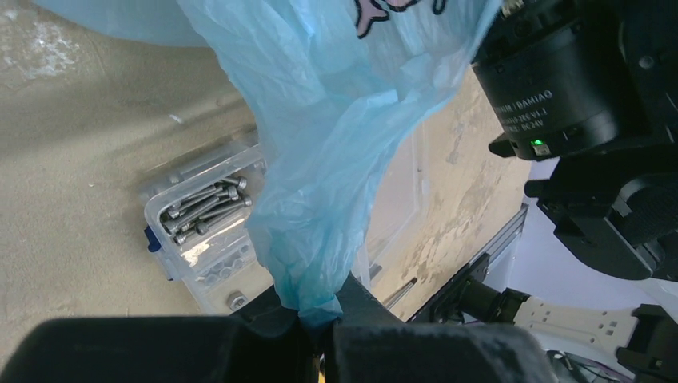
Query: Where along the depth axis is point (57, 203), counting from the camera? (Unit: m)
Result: 0.166 metres
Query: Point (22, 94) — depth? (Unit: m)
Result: 0.146 metres
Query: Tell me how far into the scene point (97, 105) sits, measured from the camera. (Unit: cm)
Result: 16.5 centimetres
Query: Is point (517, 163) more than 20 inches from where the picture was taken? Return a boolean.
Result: true
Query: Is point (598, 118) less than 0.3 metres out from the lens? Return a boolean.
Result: true
